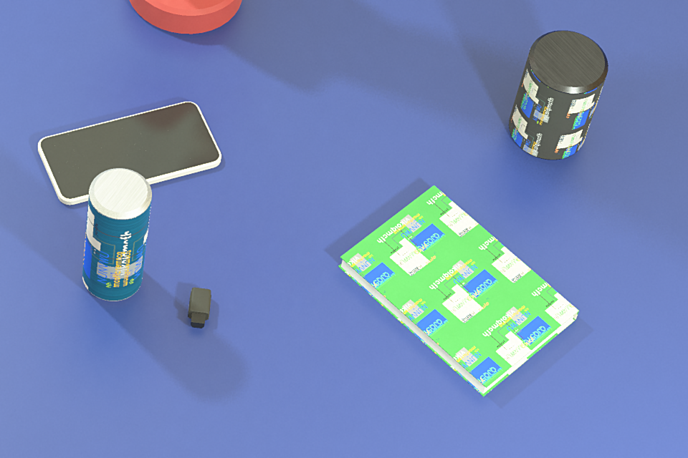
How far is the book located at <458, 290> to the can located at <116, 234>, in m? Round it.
Roughly 0.3 metres.
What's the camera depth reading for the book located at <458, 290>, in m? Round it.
Depth: 2.3 metres.
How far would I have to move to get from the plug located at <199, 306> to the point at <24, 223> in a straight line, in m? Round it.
About 0.2 metres, straight-line.
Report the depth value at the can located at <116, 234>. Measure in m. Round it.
Roughly 2.1 metres from the viewpoint.
